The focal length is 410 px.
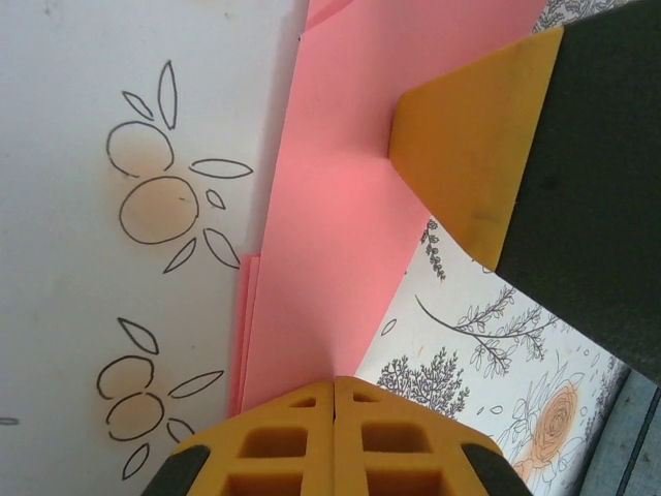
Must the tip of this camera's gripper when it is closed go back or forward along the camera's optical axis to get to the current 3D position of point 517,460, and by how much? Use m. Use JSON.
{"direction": "forward", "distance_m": 0.076}

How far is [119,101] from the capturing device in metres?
0.061

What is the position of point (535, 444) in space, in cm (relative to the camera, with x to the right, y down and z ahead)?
(9.2, 8.6, 17.7)

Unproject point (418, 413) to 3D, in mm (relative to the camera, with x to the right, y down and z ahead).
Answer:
(17, 30, 73)

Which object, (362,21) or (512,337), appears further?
(512,337)

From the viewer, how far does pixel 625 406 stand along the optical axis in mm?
216

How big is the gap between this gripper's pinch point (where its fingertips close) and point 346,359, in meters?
0.010

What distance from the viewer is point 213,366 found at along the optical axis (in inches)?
3.10

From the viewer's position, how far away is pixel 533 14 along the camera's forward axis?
10.9cm

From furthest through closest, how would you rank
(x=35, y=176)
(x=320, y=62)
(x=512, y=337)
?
(x=512, y=337), (x=320, y=62), (x=35, y=176)

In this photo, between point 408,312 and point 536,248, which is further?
point 408,312

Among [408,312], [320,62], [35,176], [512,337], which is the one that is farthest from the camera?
[512,337]

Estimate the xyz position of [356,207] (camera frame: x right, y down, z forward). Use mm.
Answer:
(7, -9, 89)

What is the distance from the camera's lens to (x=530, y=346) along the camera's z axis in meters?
0.155

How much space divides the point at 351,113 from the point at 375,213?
2.2 centimetres

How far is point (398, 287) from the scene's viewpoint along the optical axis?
0.105 m

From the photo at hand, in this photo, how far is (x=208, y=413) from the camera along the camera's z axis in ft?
0.263

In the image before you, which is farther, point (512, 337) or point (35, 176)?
point (512, 337)

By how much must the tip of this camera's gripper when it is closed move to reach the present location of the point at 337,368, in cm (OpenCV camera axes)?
(0.1, -0.6, 0.3)

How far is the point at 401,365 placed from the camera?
11.2 cm

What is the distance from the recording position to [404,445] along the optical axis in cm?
7.2

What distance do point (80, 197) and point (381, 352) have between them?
7.7 centimetres

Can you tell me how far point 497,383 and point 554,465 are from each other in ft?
0.292

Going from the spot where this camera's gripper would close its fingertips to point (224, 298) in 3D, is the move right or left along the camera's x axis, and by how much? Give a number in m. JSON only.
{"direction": "left", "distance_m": 0.021}

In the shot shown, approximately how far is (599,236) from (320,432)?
0.051 m

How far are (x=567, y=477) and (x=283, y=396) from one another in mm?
204

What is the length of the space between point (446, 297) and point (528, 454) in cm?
10.8
